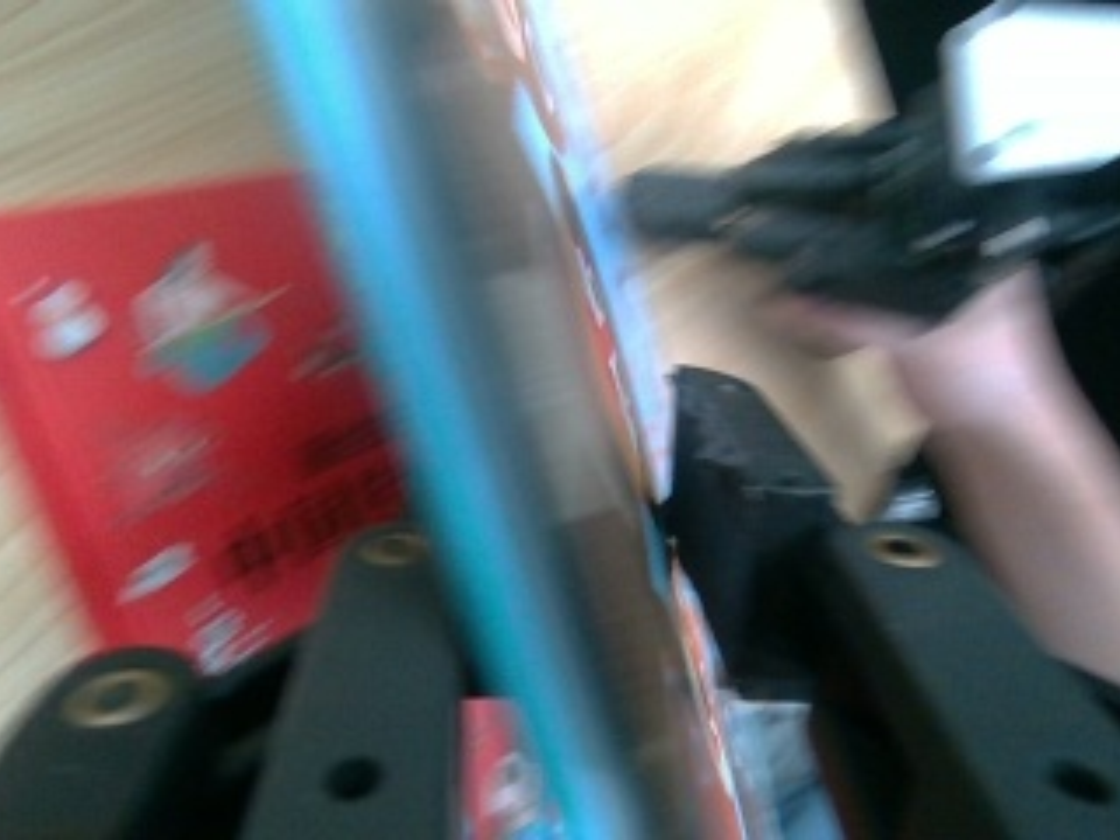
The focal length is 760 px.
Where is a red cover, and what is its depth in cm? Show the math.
Location: (152, 313)
Edges: (25, 465), (351, 349)
Span in pixels = sqrt((351 - 25)^2 + (465 - 349)^2) = 346 px
Real span ≈ 8.1 cm
Distance = focal length * real span / span in pixels = 760 * 8.1 / 346 = 17.8 cm
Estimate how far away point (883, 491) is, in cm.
42.5
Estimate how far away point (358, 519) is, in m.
0.21
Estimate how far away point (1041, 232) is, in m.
0.24
